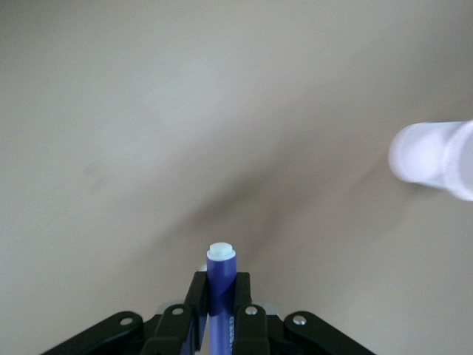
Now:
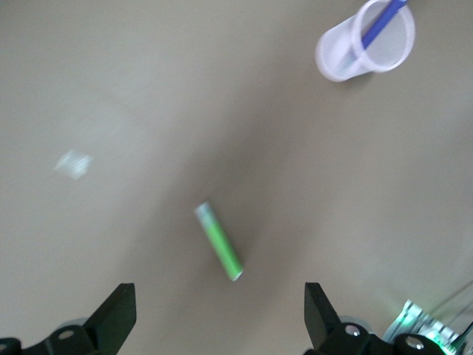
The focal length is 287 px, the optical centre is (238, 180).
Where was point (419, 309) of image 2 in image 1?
out of view
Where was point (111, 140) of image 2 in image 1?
[141, 162]
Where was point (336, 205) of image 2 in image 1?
[354, 309]
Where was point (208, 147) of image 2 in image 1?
[239, 203]
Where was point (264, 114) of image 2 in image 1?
[313, 188]
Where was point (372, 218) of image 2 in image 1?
[388, 335]
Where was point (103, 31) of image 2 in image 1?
[175, 49]
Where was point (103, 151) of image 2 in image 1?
[128, 171]
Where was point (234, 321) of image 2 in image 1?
out of view
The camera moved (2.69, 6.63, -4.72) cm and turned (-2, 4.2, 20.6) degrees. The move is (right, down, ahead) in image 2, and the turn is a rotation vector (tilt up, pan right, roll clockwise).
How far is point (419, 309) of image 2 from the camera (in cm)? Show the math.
Same point in image 1: out of view, so can't triangulate
Depth ≈ 59.5 cm
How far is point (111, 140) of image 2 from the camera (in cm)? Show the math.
Same point in image 1: (141, 162)
Lens distortion: small
Without the rotation = (141, 162) rotated by (2, -4.2, -20.6) degrees = (115, 192)
Parallax in y = 192 - 140 = 52 px
Pixels from centre = 192 - 180 = 12 px
Depth = (focal length * move down - pixels from centre * move ahead) / parallax = (287 * 6.63 - 12 * (-4.72)) / 52 = (1902.81 - (-56.64)) / 52 = 1959.45 / 52 = 37.7 cm
